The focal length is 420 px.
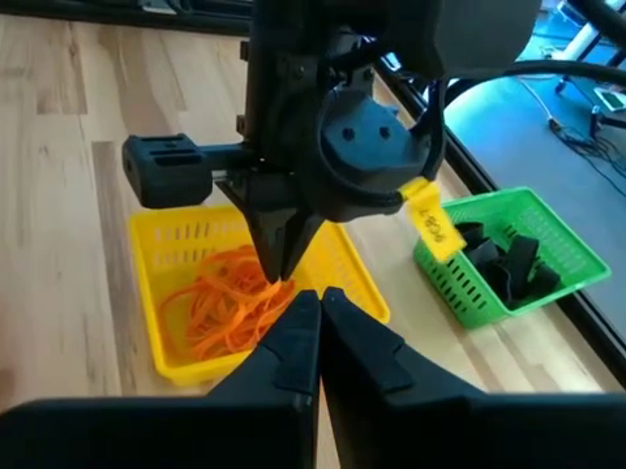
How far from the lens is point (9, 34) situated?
0.431 m

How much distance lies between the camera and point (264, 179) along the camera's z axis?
21.5 cm

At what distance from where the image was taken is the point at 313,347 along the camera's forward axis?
2.82 inches

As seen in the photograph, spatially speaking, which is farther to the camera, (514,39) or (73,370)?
(73,370)

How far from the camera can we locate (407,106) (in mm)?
600

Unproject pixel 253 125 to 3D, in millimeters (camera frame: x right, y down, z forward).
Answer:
(-31, -55, 215)

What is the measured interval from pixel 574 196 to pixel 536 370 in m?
2.329

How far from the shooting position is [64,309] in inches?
10.66

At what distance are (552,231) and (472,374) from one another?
0.182 m

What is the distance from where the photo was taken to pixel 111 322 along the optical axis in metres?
0.276

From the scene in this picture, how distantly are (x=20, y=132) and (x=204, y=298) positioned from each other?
0.764ft

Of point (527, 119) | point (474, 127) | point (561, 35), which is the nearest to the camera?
point (474, 127)

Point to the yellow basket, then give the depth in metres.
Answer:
(151,332), 0.224 metres

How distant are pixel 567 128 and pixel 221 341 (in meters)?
3.209

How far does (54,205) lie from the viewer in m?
0.318

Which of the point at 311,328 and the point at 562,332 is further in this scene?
the point at 562,332

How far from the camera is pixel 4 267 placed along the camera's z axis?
0.899 feet

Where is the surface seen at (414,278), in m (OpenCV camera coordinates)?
(0.092, 0.040, 0.397)
